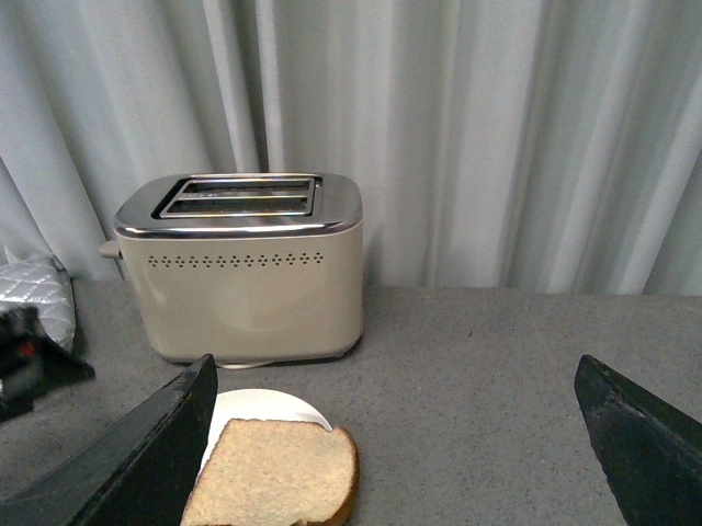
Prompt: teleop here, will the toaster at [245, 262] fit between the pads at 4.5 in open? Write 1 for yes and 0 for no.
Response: 0

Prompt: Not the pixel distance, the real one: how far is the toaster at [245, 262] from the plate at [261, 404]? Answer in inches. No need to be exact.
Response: 6

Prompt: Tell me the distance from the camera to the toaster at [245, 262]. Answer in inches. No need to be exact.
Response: 17

